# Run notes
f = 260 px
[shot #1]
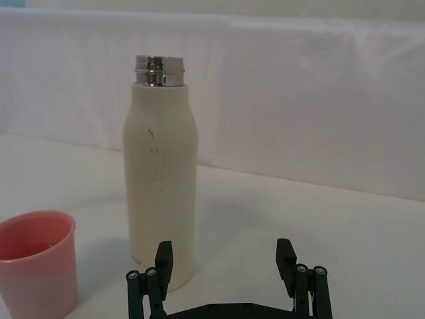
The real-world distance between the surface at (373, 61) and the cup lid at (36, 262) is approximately 20.3in.
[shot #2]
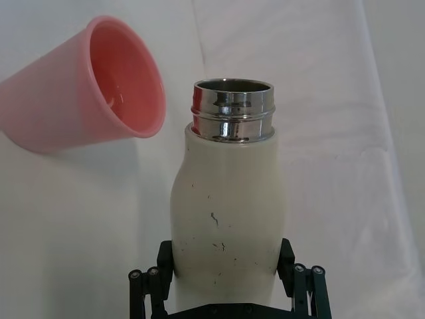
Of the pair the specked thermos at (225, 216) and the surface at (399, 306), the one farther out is the surface at (399, 306).
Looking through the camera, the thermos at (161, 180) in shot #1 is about 8.7in away.
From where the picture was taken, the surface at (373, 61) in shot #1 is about 16.7in away.
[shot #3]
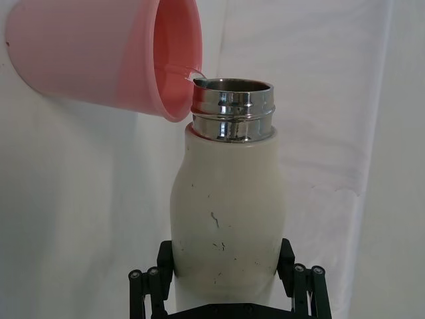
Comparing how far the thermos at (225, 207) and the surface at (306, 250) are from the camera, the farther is the surface at (306, 250).
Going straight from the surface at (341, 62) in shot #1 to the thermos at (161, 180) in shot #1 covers 15.1in.
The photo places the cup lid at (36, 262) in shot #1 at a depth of 7.7in.
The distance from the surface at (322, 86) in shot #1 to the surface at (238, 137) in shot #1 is 7.1in.
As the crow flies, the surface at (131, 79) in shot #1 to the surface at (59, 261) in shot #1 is 16.5in.
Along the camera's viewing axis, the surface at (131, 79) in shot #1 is 21.4in out.
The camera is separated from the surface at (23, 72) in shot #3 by 5.2in.
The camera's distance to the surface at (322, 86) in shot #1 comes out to 18.0in.
